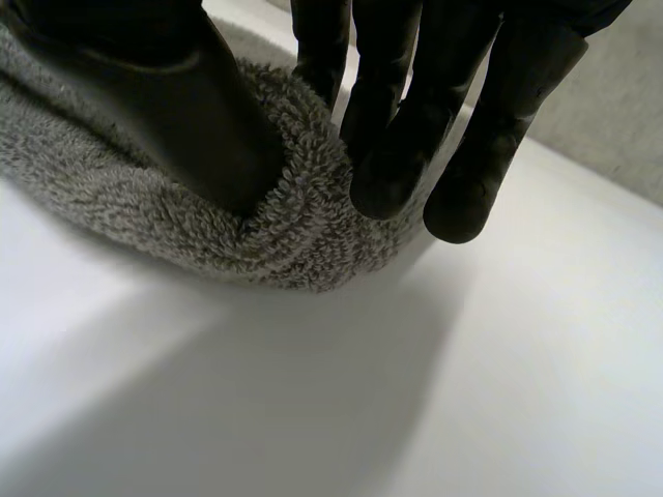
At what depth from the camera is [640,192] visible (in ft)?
1.727

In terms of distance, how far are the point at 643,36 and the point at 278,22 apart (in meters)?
0.477

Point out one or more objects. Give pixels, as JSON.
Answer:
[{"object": "towel", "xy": [156, 198]}]

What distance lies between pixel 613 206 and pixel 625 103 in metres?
0.156

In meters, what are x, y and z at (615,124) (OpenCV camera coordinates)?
(0.367, -0.153, 0.514)

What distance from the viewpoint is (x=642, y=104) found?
0.494 metres

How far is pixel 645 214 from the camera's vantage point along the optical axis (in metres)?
0.456

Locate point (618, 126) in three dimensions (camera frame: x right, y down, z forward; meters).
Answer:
(0.370, -0.151, 0.514)

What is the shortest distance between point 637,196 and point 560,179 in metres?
0.130

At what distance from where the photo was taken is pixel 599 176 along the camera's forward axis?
0.520 meters

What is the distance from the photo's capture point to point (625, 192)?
1.651ft

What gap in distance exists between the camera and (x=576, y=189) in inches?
17.78

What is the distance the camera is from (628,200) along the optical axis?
1.576ft

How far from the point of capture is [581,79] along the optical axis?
51.6 cm
